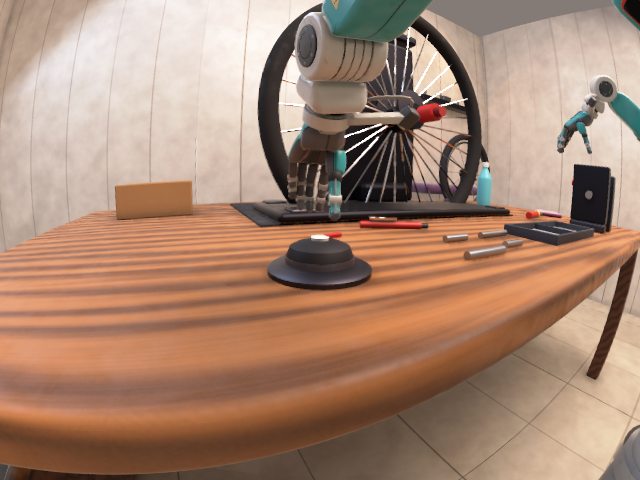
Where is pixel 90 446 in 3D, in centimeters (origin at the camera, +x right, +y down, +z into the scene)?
(-11.6, 10.4, 9.5)

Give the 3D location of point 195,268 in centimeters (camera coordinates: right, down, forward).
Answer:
(-14.9, 3.4, 34.0)

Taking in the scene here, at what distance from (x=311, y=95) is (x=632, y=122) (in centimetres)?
68.5

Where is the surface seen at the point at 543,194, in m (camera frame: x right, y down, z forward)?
(2.085, -0.424, 2.254)

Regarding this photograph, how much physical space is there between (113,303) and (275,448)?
19.4 cm

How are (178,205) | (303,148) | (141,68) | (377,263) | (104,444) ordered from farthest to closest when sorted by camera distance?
(141,68), (178,205), (377,263), (303,148), (104,444)

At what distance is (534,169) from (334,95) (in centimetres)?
296.5

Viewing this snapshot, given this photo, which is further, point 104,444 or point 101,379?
point 101,379

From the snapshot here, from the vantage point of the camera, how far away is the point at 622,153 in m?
1.460

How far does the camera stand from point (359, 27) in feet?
0.527

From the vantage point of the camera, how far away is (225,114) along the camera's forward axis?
70.11 inches

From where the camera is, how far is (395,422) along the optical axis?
943 mm

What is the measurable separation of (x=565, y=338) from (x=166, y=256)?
2.058 metres

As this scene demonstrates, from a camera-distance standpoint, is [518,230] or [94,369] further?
[518,230]

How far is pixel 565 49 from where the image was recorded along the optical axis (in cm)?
169.3

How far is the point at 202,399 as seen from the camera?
13.0 centimetres

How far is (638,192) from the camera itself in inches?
54.12

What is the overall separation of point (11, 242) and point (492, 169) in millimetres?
4285

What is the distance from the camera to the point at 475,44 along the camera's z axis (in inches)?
99.94

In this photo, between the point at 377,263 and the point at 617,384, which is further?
the point at 617,384

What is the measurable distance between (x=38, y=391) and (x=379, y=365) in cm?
20.5

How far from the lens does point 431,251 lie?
44.3cm

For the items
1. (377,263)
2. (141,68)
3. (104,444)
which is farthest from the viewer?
(141,68)
